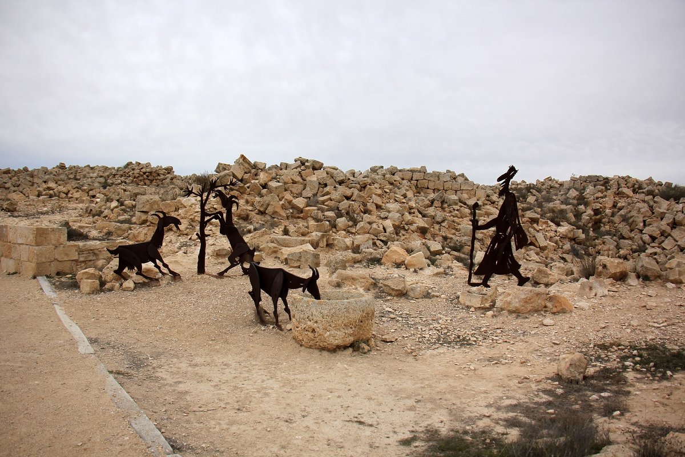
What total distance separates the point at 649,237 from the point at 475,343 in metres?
11.9

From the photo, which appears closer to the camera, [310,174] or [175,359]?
[175,359]

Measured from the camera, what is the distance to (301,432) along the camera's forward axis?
4359 mm

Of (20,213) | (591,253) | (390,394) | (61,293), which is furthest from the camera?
(20,213)

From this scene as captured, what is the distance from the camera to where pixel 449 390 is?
17.7 feet

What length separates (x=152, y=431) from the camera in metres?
4.02

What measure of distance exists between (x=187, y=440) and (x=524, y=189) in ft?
72.2

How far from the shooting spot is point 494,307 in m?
8.48

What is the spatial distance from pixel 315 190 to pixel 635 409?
13.3m

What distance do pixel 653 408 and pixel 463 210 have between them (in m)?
13.3

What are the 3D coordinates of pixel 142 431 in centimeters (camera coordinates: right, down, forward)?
(-176, 178, 401)

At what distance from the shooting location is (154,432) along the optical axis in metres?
4.02

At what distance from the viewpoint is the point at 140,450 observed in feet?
12.2

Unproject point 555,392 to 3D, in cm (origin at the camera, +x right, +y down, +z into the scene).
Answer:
(237, 182, 507)

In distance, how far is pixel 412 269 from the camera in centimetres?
1094

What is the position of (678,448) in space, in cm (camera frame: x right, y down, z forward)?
(239, 156, 323)

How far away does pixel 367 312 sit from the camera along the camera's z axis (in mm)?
6801

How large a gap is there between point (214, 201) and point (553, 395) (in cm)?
1222

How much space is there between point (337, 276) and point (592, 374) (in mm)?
5242

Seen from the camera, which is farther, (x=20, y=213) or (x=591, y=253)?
(x=20, y=213)

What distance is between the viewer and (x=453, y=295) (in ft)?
30.8

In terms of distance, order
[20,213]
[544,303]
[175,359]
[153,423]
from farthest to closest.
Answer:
[20,213], [544,303], [175,359], [153,423]
